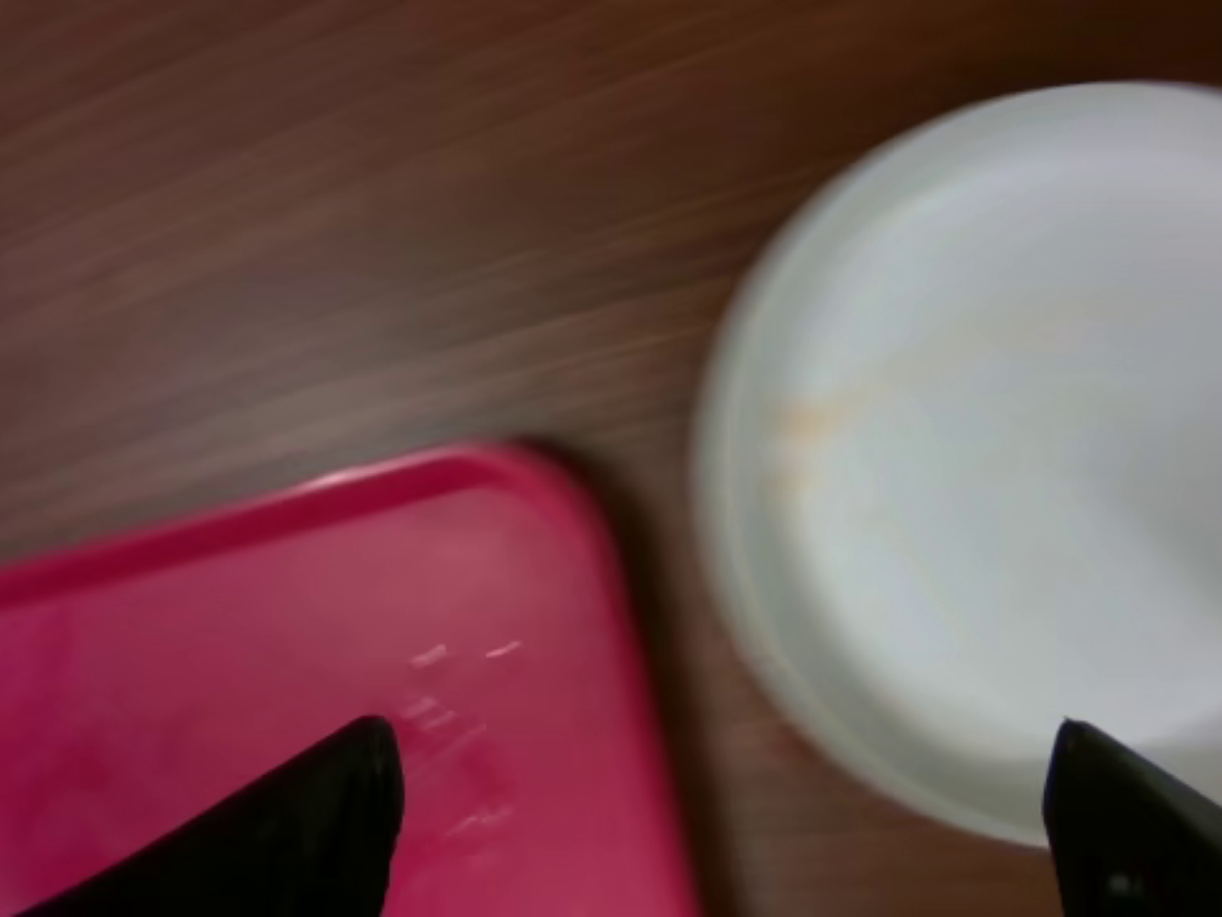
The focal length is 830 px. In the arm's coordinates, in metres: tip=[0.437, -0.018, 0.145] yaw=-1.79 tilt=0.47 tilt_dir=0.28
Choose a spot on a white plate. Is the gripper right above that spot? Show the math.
White plate: pixel (1118, 436)
Going straight down, the gripper lands at: (846, 569)
Offset right in the picture ≈ 0.073 m
Offset up in the picture ≈ 0.038 m
Picture right, in the arm's axes = (cos(yaw), sin(yaw)) = (cos(-1.79), sin(-1.79)) = (-0.217, -0.976)
Picture up, in the arm's axes = (-sin(yaw), cos(yaw)) = (0.976, -0.217)
Move = offset right · picture right + offset up · picture up = 0.073 · (-0.217, -0.976) + 0.038 · (0.976, -0.217) = (0.021, -0.079) m
Target = tip + move = (0.437, -0.018) + (0.021, -0.079) = (0.458, -0.097) m
Distance to move = √(0.021² + (-0.079)²) = 0.082 m
Lined up (within 0.02 m)? 0.082 ≥ 0.02, so no
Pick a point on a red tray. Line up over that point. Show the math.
Red tray: pixel (138, 663)
Going straight down, the gripper lands at: (846, 569)
Offset right in the picture ≈ -0.272 m
Offset up in the picture ≈ -0.050 m
Picture right, in the arm's axes = (cos(yaw), sin(yaw)) = (cos(-1.79), sin(-1.79)) = (-0.217, -0.976)
Picture up, in the arm's axes = (-sin(yaw), cos(yaw)) = (0.976, -0.217)
Move = offset right · picture right + offset up · picture up = -0.272 · (-0.217, -0.976) + (-0.050) · (0.976, -0.217) = (0.010, 0.276) m
Target = tip + move = (0.437, -0.018) + (0.010, 0.276) = (0.447, 0.258) m
Distance to move = √(0.010² + 0.276²) = 0.276 m
Lined up before the move (within 0.02 m)? 0.276 ≥ 0.02, so no
